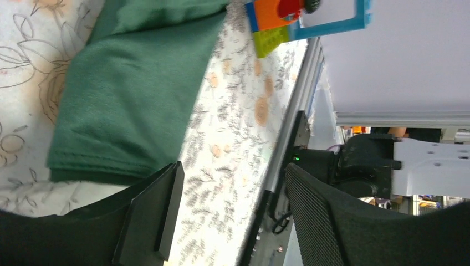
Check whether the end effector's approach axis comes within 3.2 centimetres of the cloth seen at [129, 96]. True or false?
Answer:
False.
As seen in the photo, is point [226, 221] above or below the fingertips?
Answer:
Below.
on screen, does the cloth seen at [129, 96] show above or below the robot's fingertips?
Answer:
Above.
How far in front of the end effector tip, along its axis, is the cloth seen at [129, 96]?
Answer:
1.7 centimetres.
